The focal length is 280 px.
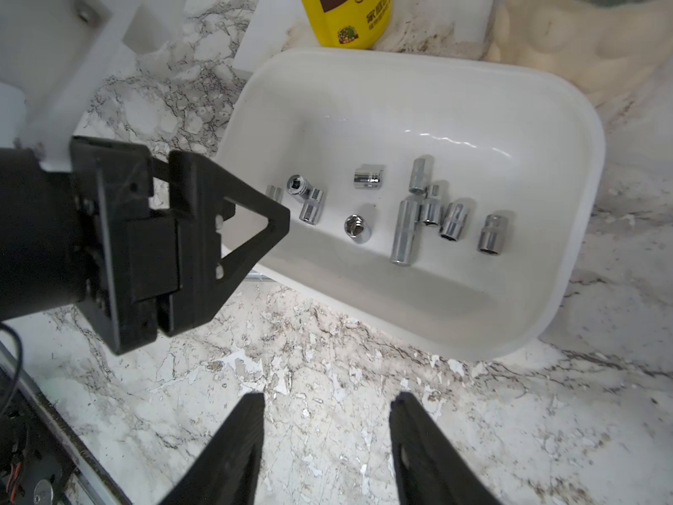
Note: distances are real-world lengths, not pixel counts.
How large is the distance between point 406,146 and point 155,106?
1.072 ft

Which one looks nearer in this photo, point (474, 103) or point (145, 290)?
point (145, 290)

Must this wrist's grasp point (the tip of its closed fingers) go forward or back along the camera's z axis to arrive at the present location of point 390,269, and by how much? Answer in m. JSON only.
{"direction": "forward", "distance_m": 0.141}

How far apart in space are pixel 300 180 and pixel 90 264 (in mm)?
183

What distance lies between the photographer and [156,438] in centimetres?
27.5

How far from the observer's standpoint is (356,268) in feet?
0.800

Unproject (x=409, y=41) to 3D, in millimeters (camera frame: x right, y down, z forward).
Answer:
(63, -172, 252)

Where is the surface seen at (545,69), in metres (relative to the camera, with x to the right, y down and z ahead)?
(0.122, -0.100, 0.174)

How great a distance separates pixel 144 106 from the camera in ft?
1.175

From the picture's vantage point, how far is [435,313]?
221mm

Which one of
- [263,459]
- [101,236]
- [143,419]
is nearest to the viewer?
[101,236]

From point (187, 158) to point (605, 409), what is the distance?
0.272 metres

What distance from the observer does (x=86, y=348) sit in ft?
1.048

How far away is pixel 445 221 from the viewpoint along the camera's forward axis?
8.74 inches

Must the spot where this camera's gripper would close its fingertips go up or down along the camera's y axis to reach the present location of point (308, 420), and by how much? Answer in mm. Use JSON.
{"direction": "down", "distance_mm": 81}

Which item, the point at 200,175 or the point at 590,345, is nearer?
the point at 200,175

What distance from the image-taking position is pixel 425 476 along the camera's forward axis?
2.50 inches

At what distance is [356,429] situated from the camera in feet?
0.745

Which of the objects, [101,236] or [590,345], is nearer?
[101,236]

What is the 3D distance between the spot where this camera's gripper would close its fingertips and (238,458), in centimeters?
2.8

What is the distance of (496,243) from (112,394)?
1.317 ft

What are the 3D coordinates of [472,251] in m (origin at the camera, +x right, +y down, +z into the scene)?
(0.103, -0.001, 0.222)

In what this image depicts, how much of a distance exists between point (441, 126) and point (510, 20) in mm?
69

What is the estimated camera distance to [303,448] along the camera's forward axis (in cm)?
23.6

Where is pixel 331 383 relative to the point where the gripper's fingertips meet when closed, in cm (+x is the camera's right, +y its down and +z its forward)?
(0.1, 5.2, 14.3)

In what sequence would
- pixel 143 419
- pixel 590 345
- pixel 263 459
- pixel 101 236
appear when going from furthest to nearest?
pixel 143 419 > pixel 263 459 > pixel 590 345 > pixel 101 236

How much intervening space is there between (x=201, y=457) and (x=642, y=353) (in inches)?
10.07
